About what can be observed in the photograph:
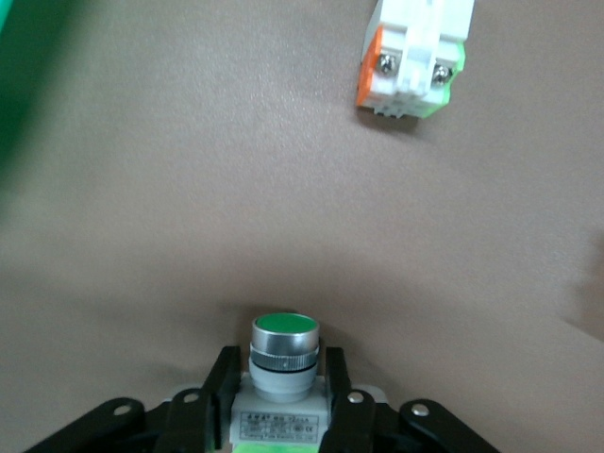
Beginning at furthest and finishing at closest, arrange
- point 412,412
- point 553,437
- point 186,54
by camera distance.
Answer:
1. point 553,437
2. point 186,54
3. point 412,412

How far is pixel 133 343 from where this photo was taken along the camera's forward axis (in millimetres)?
156

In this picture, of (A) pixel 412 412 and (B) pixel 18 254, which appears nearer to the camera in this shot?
(A) pixel 412 412

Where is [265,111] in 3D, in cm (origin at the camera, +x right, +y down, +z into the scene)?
(-1.6, -4.9, 15.0)

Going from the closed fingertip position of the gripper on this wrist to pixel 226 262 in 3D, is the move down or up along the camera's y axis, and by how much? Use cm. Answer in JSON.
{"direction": "up", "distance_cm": 4.9}

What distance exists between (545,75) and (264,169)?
124 millimetres

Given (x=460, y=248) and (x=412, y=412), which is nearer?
(x=412, y=412)

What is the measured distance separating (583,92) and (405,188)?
8.5cm

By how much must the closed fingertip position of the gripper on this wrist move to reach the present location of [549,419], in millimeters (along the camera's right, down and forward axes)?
(122, 24, 2)

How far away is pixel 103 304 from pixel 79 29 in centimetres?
11.1

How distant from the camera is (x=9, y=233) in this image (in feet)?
0.493

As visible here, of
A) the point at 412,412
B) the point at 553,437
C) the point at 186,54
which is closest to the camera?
the point at 412,412

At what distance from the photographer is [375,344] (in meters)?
0.160

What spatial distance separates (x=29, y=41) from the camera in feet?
0.469

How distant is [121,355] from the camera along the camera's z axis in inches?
6.16

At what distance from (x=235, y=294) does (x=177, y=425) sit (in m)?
0.064

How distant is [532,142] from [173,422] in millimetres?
169

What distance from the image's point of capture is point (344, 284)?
0.157 metres

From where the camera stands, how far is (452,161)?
15.4cm

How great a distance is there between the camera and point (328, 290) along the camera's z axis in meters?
0.157

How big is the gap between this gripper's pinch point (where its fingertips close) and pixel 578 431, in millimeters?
139

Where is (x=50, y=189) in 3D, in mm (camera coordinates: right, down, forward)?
(-105, -17, 149)

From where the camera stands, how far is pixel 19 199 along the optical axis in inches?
5.87

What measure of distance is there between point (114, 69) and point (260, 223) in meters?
0.085

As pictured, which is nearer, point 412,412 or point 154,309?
point 412,412

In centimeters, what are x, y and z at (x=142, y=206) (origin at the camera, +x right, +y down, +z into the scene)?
(-6.7, -1.0, 15.1)

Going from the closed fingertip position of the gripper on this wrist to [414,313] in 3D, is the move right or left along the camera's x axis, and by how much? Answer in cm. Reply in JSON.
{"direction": "right", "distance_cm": 5.8}
